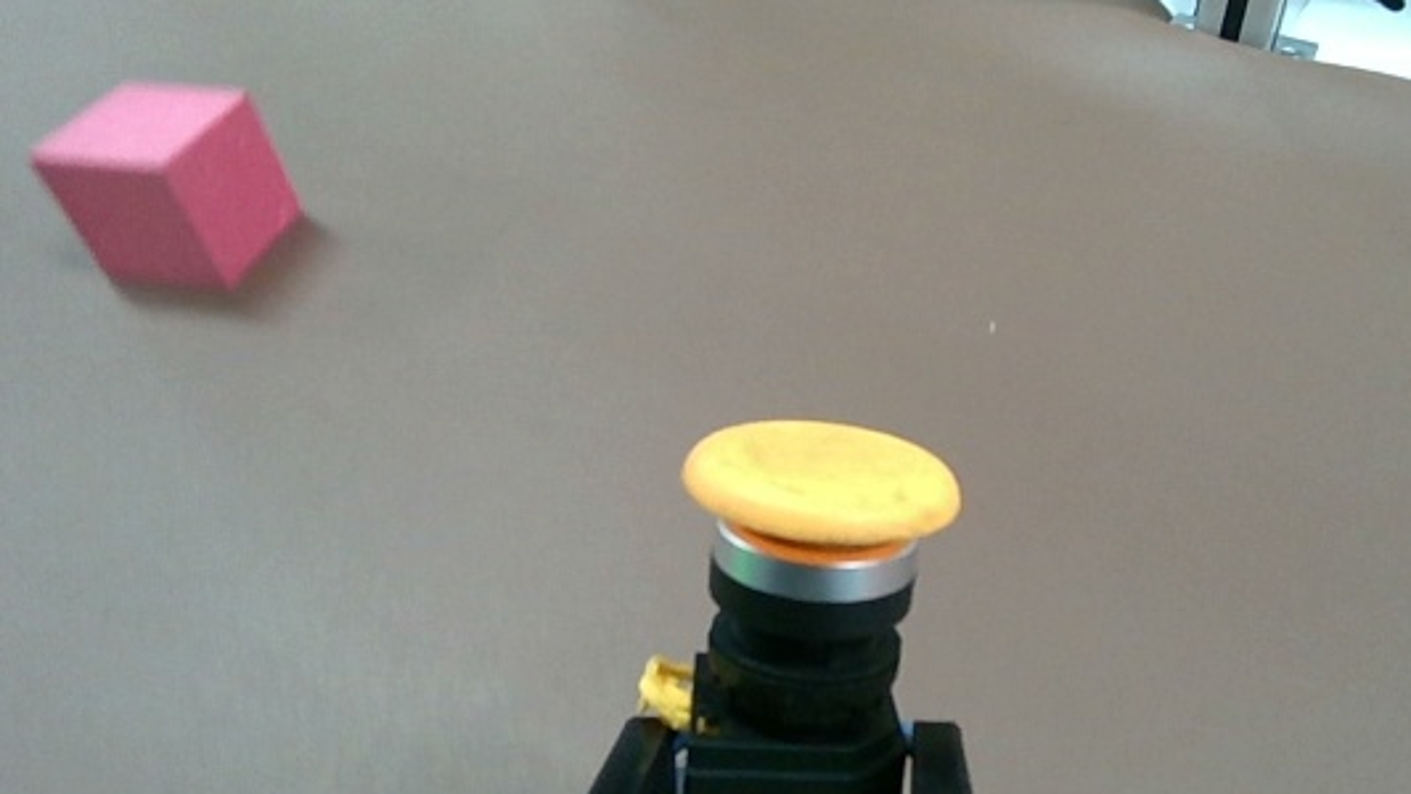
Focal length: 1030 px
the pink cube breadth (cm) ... 8
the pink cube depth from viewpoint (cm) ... 39
